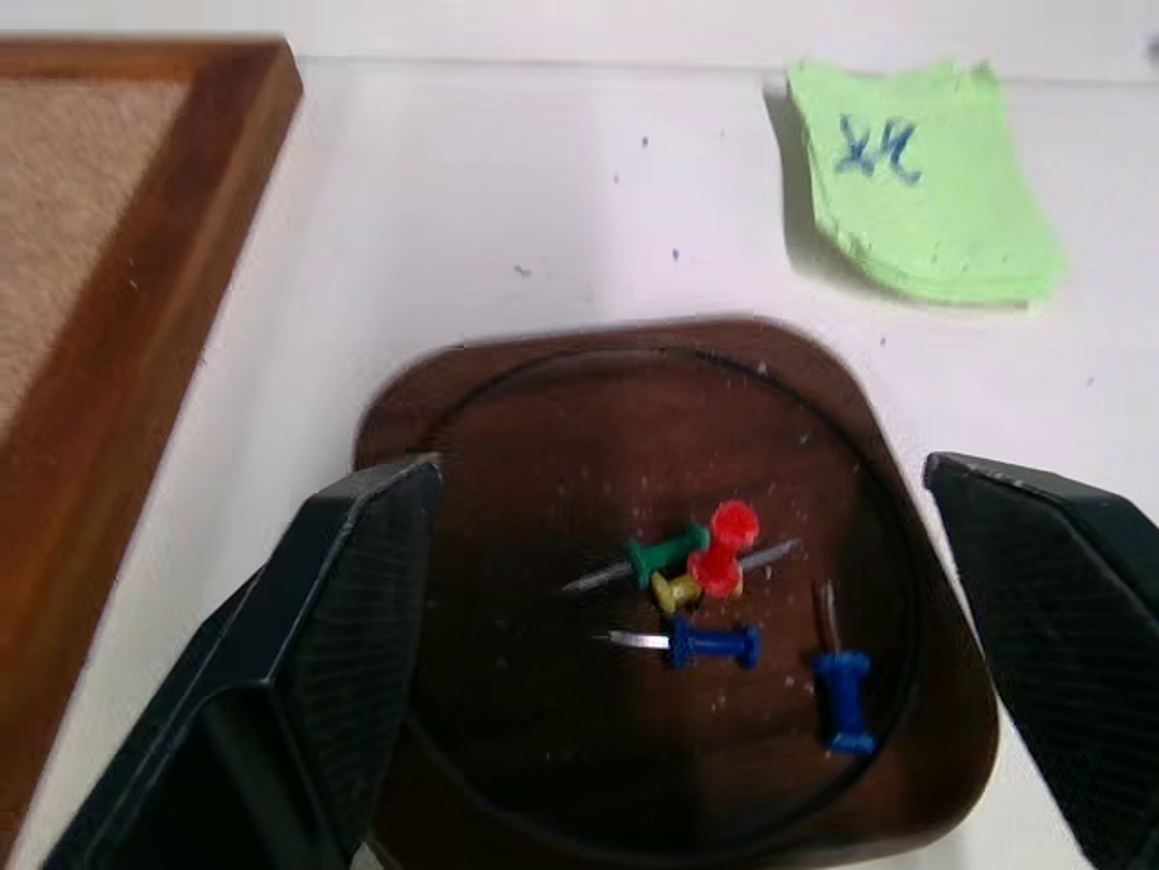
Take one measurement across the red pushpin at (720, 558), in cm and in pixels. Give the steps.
True size ≈ 1.8 cm
Opposite edges: (703, 590), (749, 508)
Size in the image = sqrt((749 - 703)^2 + (590 - 508)^2) = 94 px
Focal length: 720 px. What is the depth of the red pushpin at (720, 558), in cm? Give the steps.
Depth = focal length * true size / size in the image = 720 * 1.8 / 94 = 13.8 cm
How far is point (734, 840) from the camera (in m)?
0.11
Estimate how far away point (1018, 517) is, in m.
0.08
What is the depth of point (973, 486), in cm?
9.0
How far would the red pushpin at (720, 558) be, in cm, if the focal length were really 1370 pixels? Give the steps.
Depth = focal length * true size / size in the image = 1370 * 1.8 / 94 = 26.2 cm
